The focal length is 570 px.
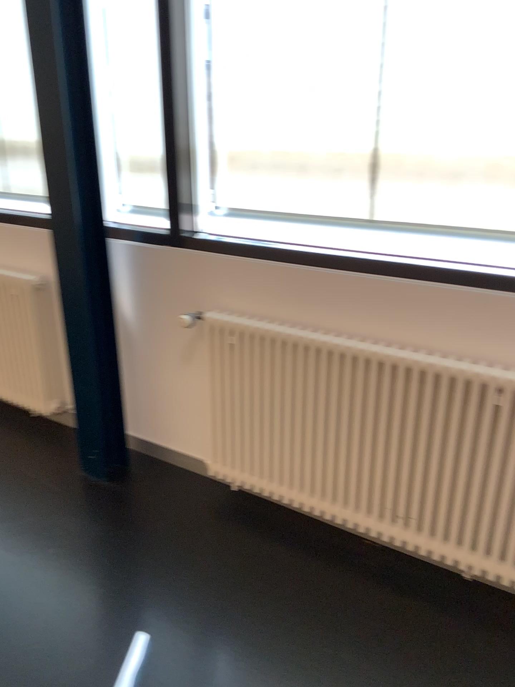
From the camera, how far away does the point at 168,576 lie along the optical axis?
6.75ft

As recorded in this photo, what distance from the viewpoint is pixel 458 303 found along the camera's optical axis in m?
1.81

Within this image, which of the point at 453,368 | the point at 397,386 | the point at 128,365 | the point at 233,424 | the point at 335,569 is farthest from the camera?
the point at 128,365

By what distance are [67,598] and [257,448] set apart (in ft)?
2.81

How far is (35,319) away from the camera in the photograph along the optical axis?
2.79 m

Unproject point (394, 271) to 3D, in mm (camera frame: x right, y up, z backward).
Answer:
(460, 217, -1899)

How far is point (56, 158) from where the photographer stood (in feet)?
7.36

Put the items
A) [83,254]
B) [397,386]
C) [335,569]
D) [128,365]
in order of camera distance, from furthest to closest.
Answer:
[128,365] > [83,254] > [335,569] > [397,386]

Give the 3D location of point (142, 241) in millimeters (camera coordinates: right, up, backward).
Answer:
(-478, 395, -2379)

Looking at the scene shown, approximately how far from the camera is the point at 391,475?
2.03 metres

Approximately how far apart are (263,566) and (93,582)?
0.61m

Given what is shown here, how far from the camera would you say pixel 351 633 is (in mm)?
1839

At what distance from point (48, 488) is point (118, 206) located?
1.27m

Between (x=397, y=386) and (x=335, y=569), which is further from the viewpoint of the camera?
(x=335, y=569)

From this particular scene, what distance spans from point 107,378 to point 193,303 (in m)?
0.68

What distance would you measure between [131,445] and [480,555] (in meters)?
1.65

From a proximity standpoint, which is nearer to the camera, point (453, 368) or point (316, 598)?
point (453, 368)

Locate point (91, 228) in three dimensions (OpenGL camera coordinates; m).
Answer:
(-0.70, 0.46, -2.41)

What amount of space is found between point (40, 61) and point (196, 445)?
160cm

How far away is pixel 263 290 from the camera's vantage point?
84.1 inches

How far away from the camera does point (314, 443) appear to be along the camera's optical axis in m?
2.12

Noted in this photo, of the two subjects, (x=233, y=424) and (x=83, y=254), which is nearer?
(x=233, y=424)

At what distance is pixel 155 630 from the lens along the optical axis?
1.84 metres
